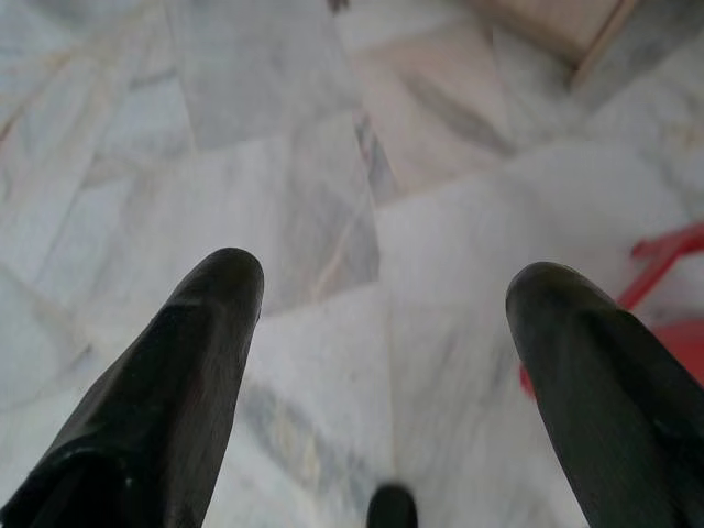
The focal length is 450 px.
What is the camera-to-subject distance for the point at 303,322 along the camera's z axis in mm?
721

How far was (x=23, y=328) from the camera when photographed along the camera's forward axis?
0.745 metres

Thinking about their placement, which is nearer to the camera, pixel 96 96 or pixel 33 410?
pixel 33 410

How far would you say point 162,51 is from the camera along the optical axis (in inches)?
34.97

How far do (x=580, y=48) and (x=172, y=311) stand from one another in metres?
0.932

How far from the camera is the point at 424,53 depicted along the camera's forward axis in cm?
88.2

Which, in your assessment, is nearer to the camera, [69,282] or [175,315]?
[175,315]

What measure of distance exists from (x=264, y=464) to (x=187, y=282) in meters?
0.648

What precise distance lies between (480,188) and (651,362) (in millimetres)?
780

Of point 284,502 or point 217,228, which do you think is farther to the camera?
point 217,228

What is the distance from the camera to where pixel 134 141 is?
839 millimetres

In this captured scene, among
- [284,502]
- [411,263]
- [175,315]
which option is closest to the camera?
[175,315]

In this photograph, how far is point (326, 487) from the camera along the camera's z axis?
0.645 meters

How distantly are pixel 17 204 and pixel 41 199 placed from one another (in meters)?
0.045

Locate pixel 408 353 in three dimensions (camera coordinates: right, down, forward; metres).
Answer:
(0.086, 0.142, 0.704)

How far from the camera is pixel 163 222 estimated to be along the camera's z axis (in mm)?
795

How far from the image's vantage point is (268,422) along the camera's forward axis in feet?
2.207

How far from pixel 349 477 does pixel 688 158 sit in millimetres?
839

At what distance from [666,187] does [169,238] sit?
915mm

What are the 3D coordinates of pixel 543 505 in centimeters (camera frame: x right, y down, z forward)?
(27.5, 35.1, 63.9)

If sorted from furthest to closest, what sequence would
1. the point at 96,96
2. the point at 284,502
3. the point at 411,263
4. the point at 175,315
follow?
the point at 96,96, the point at 411,263, the point at 284,502, the point at 175,315

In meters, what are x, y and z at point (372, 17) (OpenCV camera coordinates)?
(0.037, -0.508, 0.908)

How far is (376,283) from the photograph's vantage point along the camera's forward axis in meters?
0.741
